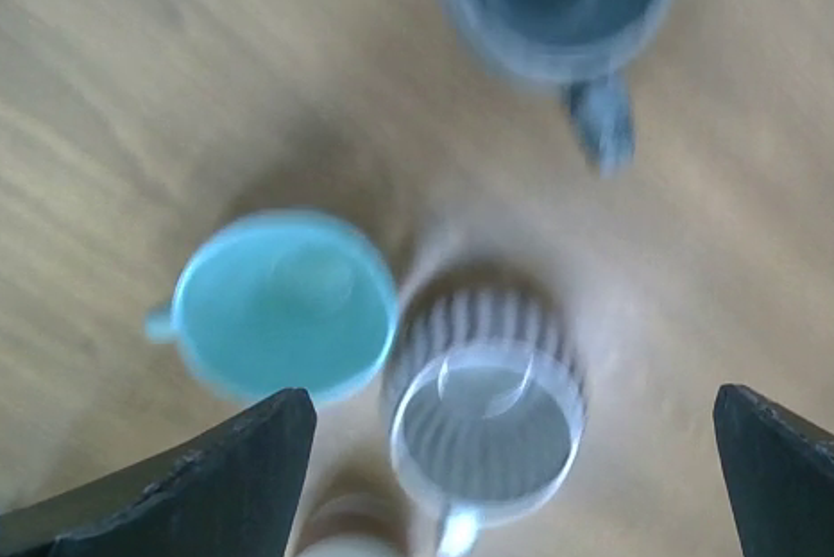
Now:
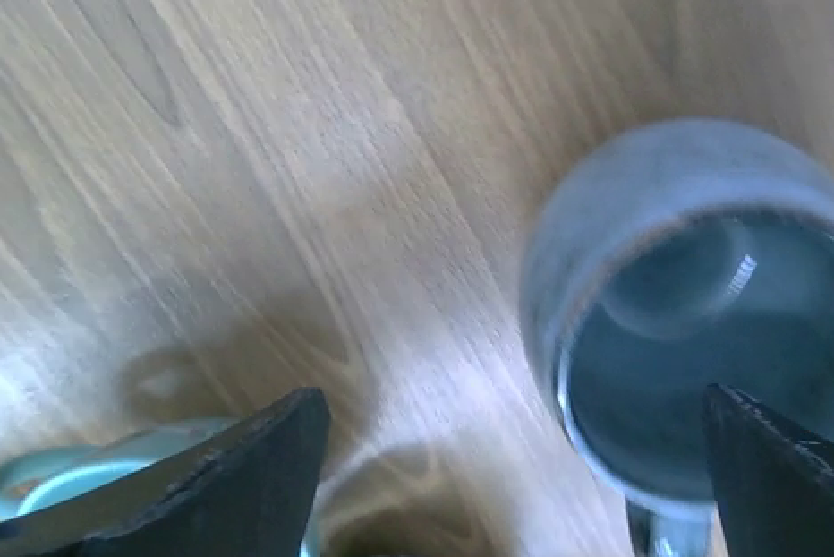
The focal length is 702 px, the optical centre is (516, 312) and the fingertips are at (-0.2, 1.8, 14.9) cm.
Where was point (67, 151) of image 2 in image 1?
[118, 81]
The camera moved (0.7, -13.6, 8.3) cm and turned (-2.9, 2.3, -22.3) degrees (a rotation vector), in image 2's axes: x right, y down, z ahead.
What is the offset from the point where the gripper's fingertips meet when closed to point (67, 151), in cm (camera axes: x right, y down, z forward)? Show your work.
In image 1: (118, 81)
Lens distortion: small
Corrected for the turn = (118, 81) rotated by (2.9, -2.3, 22.3) degrees = (202, -110)
Disparity in y = -110 - 151 = -261 px
Pixels from centre = -110 - 312 = -422 px
Depth = (focal length · move down - pixels from centre · move ahead) / disparity = (702 · (-13.6) - (-422) · 8.3) / (-261) = (-9547.2 - (-3502.6)) / (-261) = -6044.6 / (-261) = 23.2 cm
Right of the camera ≈ -15.0 cm
Down from the camera ≈ -5.4 cm
Offset = (right, down, depth) - fingertips = (-15.0, -5.4, 23.2) - (-0.2, 1.8, 14.9) = (-14.8, -7.2, 8.3) cm
Between the fingers? no
